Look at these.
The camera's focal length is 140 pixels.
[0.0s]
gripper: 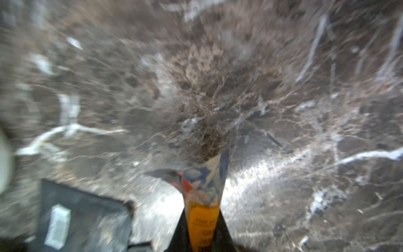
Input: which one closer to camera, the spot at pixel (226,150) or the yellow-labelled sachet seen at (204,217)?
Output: The yellow-labelled sachet seen at (204,217)
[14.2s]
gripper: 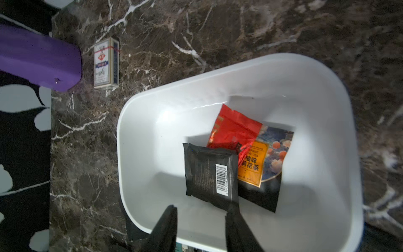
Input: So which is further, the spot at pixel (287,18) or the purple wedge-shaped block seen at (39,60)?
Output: The purple wedge-shaped block seen at (39,60)
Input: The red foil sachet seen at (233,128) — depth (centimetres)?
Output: About 16.8 cm
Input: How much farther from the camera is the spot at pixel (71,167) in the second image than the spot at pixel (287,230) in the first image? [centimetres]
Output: 25.6 cm
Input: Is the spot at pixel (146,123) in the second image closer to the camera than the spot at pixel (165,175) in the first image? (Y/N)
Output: N
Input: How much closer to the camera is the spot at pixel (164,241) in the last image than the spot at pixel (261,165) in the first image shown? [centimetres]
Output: 5.4 cm
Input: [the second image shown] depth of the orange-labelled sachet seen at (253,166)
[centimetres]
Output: About 16.7 cm
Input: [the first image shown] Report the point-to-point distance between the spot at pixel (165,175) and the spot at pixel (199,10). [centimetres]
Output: About 12.1 cm
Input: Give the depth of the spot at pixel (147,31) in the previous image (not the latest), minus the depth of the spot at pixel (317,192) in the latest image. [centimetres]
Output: -3.9 cm
